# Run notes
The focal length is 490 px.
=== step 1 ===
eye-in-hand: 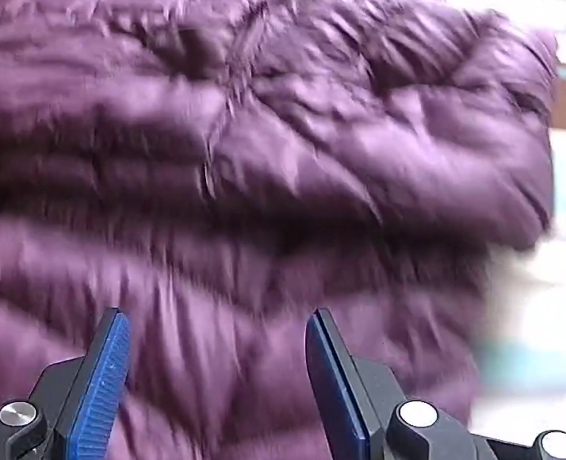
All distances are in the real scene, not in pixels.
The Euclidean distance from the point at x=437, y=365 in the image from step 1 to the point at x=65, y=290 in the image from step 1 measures 13.2 cm.
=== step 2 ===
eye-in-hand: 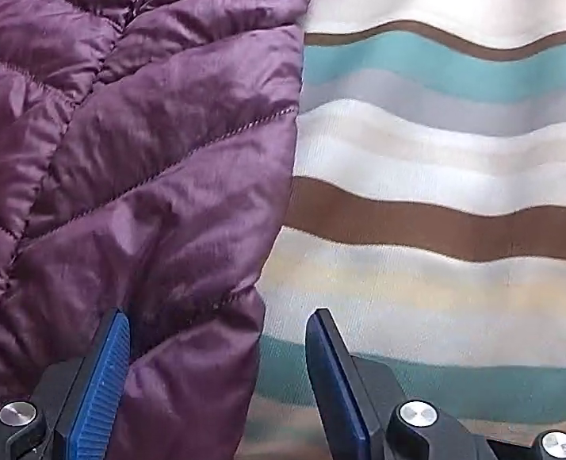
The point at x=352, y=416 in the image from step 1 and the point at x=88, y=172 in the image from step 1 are 15.0 cm apart.
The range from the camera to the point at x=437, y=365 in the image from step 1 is 15.1 cm.
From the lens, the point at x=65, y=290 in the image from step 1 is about 16.4 cm away.
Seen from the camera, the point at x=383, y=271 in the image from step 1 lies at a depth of 17.0 cm.
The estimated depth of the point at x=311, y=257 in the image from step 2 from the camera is 14.7 cm.
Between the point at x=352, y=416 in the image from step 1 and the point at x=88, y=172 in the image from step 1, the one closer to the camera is the point at x=352, y=416 in the image from step 1.
